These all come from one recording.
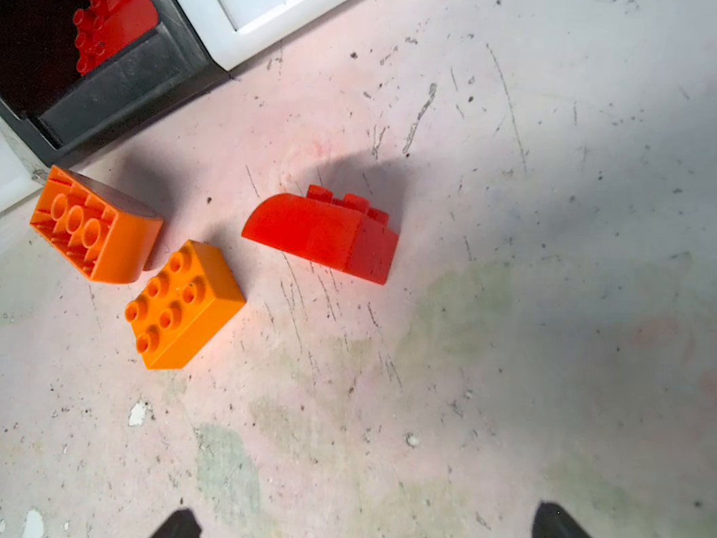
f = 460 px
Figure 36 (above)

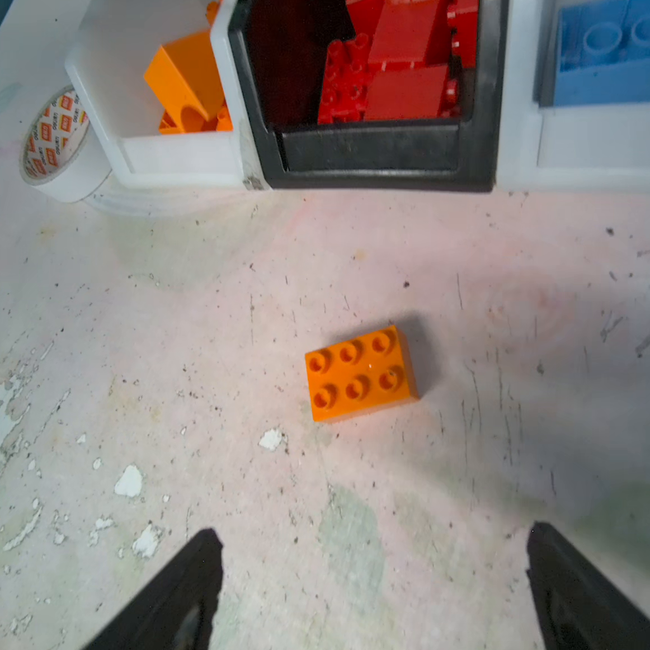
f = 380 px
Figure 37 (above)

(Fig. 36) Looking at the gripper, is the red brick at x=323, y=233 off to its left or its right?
left
